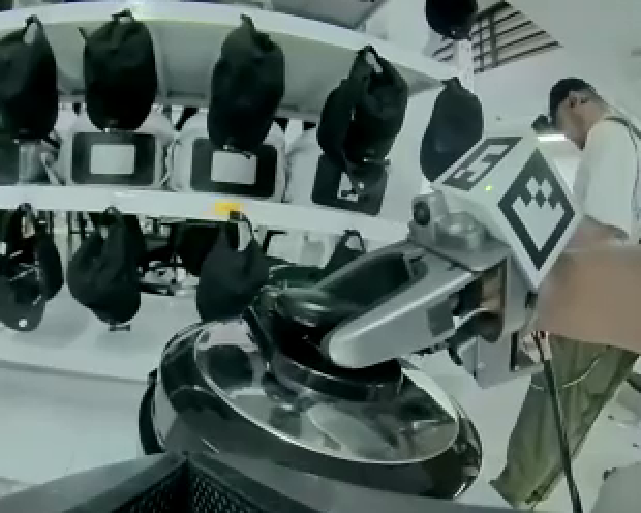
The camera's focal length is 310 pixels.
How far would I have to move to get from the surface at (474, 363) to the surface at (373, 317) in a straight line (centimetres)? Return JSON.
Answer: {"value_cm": 10.2}
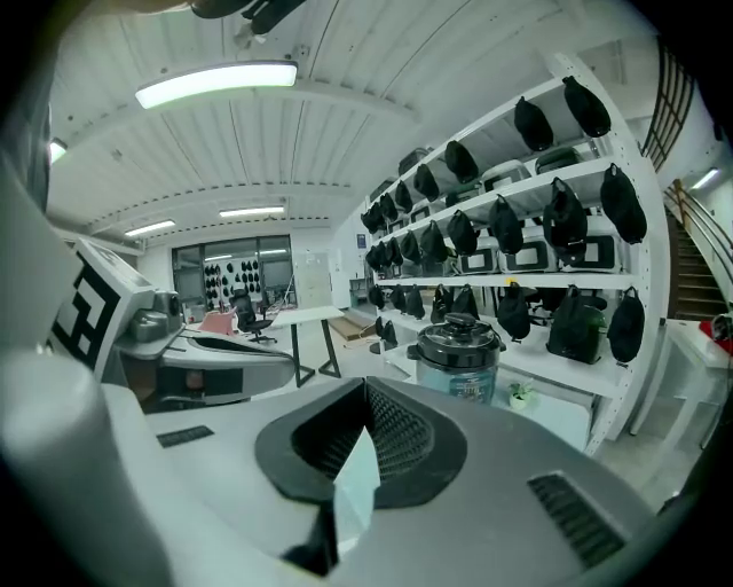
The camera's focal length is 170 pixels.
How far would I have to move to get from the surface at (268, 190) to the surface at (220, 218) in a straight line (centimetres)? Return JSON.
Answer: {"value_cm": 198.7}
